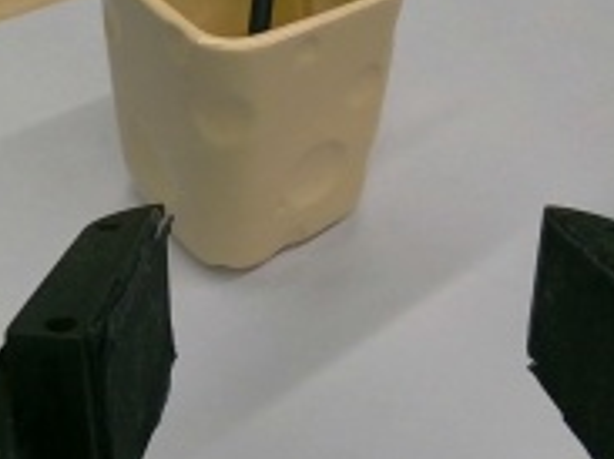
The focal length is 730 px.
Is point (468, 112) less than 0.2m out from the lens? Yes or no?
No.

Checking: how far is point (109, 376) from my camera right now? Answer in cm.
7.6cm.

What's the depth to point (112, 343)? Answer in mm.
77mm.

